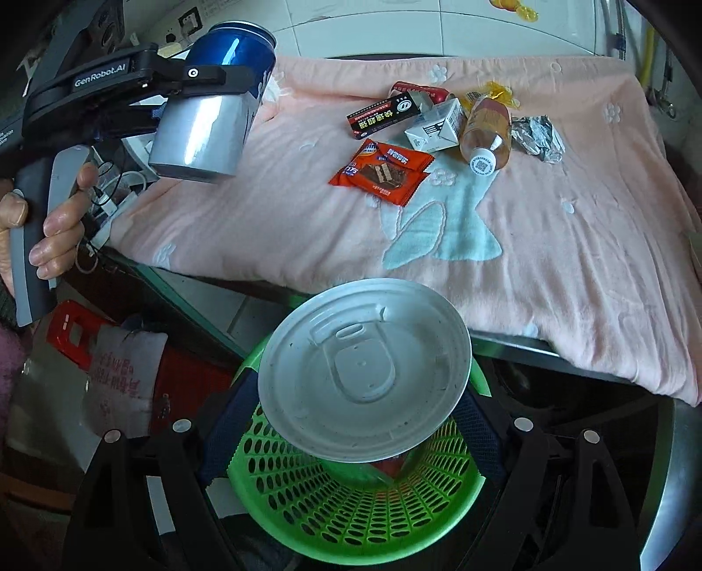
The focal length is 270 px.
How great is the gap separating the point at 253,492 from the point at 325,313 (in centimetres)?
21.7

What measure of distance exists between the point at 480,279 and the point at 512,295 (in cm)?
2.9

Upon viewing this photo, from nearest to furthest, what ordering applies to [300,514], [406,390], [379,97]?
[406,390] < [300,514] < [379,97]

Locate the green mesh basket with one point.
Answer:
(351, 518)

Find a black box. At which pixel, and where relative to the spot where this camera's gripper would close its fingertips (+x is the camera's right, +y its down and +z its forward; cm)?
(384, 117), offset (5.0, -30.5, 20.4)

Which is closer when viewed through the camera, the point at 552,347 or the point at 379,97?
the point at 552,347

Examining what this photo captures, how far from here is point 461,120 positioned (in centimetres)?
29.1

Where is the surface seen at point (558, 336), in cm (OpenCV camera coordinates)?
(15.2, 2.7, 15.4)

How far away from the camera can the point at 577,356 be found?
15.0 centimetres

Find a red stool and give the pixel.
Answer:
(75, 334)

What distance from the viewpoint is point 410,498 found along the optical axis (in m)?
0.267

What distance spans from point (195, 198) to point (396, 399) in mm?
407

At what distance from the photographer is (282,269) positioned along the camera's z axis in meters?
0.223

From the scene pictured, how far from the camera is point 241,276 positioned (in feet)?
0.773

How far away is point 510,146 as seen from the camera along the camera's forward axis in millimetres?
248

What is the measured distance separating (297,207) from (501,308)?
9.15 inches

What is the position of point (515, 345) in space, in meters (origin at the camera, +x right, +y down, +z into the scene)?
(0.124, 0.035, 0.173)

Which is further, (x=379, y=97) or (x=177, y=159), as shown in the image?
(x=379, y=97)

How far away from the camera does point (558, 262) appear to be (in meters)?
0.200

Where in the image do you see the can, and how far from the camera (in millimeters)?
[211,119], 113 millimeters

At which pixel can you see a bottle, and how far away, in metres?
(485, 132), 0.244 metres

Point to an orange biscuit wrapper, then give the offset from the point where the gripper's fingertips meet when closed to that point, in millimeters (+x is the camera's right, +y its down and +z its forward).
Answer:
(382, 171), offset (34, -176, 145)

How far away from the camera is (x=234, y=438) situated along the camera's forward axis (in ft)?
0.268
